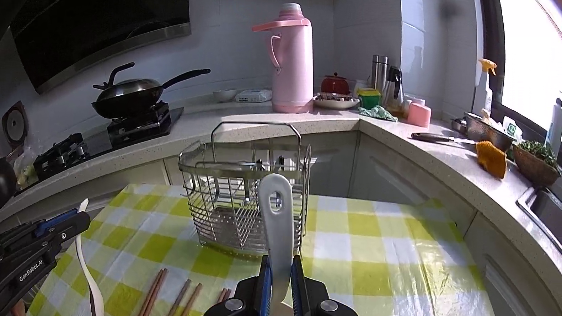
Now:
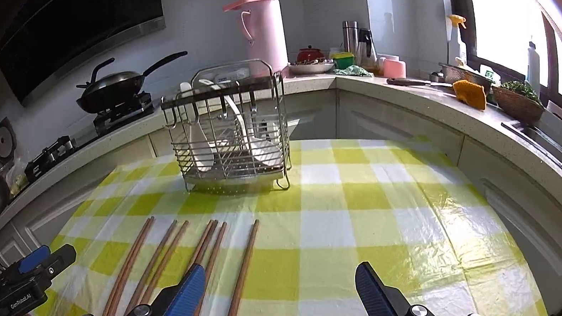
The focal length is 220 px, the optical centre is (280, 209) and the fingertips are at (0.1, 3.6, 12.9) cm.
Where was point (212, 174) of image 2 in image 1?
[227, 240]
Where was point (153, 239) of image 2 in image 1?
[166, 294]
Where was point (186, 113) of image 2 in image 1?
[206, 185]
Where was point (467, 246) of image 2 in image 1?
out of view
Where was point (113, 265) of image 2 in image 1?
[127, 312]
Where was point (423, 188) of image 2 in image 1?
[427, 272]
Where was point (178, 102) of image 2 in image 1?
[198, 171]
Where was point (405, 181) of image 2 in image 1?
[412, 263]
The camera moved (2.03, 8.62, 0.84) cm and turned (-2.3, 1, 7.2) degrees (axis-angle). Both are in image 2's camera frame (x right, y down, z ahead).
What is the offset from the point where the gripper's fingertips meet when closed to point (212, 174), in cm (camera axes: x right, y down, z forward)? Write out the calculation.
Same point in image 1: (227, 240)
Lens distortion: small
With the camera's turn undone = (227, 240) rotated by (2.3, -1, -7.2) degrees = (227, 238)
Disparity in y = 238 - 174 = 64 px
Pixels from centre = 238 - 209 = 29 px
Depth = (focal length × move down - pixels from centre × move ahead) / disparity = (220 × 8.62 - 29 × 0.84) / 64 = (1896.4 - 24.36) / 64 = 1872.04 / 64 = 29.3 cm
Right of the camera ≈ -9.5 cm
Down from the camera ≈ -4.9 cm
Offset = (right, down, depth) - fingertips = (-9.5, -4.9, 29.3) - (0.1, 3.6, 12.9) = (-9.6, -8.5, 16.4) cm
Is that point where the fingertips would close? no
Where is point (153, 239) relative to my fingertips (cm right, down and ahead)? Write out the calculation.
Same point in image 1: (166, 294)
Lens distortion: too large to triangulate
Depth by eye ≈ 25.0 cm
Right of the camera ≈ -16.6 cm
Down from the camera ≈ 3.8 cm
Offset = (right, down, depth) - fingertips = (-16.6, 3.8, 25.0) - (0.1, 3.6, 12.9) = (-16.7, 0.2, 12.1) cm
Is that point where the fingertips would close? no
